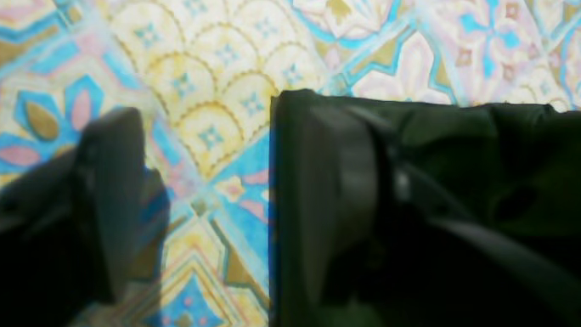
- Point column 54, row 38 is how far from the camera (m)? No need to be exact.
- Maybe 0.19 m.
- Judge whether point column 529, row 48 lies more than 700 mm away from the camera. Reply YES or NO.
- NO
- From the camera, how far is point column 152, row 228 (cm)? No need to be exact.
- I'd estimate 21 cm.
